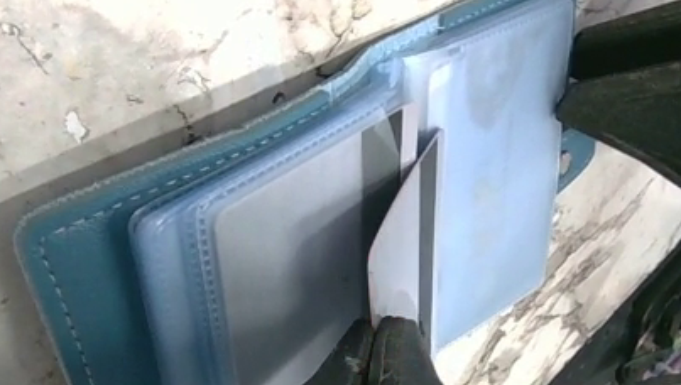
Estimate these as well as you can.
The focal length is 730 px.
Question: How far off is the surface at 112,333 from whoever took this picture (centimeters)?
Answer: Approximately 12.2 cm.

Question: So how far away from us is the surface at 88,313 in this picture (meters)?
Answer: Approximately 0.118 m.

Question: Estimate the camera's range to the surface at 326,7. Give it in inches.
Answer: Approximately 5.5 in.

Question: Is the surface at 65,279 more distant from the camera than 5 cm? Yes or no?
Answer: Yes.

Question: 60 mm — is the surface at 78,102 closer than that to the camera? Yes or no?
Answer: No.

